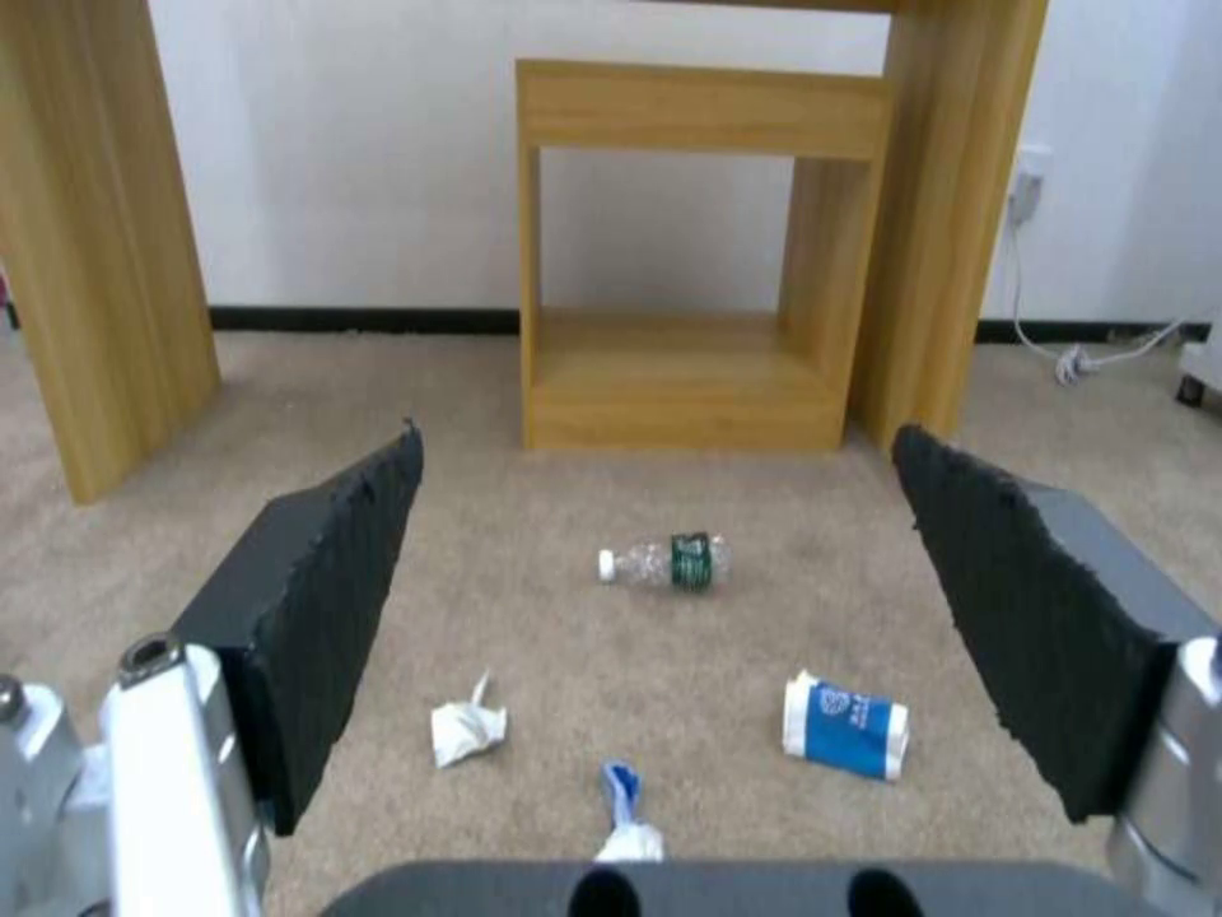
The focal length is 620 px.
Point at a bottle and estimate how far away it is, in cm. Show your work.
Pixel: (667, 562)
Opposite edges: (597, 561), (730, 561)
Span in pixels = 730 − 597 = 133 px
Real span ≈ 17.5 cm
Distance = focal length × real span ÷ span in pixels = 620 × 17.5 ÷ 133 = 81.6 cm
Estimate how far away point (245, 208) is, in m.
1.386
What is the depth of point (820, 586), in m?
0.842
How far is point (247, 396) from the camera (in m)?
1.210
